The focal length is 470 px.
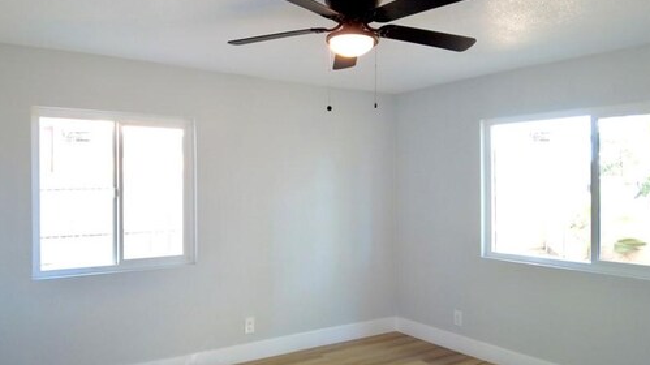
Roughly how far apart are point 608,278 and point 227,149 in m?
2.97

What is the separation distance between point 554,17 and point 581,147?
52.7 inches

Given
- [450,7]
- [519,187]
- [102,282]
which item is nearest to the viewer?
[450,7]

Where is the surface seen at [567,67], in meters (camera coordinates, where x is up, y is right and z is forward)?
(0.86, 1.79, 3.64)

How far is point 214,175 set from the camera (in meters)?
3.79

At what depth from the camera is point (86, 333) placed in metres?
3.22

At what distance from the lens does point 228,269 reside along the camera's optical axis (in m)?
3.86

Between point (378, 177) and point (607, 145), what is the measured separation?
2.01 meters

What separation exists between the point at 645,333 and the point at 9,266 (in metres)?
4.22

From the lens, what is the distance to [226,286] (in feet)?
12.6

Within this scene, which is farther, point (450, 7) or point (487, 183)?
point (487, 183)

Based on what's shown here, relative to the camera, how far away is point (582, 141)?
12.0ft

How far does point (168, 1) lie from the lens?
2302 mm

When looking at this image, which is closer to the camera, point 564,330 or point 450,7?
point 450,7

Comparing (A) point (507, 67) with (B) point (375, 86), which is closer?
(A) point (507, 67)

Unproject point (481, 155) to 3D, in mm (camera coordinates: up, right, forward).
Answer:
(233, 1352, 4204)

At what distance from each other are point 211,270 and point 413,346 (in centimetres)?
203

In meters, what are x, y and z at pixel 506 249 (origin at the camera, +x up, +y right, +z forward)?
(-0.57, 1.54, 4.14)

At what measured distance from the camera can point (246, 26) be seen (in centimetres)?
268

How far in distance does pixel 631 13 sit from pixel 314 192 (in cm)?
266

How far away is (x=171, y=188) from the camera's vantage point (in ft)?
12.0

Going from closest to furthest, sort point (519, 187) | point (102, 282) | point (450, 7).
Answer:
point (450, 7) → point (102, 282) → point (519, 187)

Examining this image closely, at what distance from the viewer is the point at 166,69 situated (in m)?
3.57
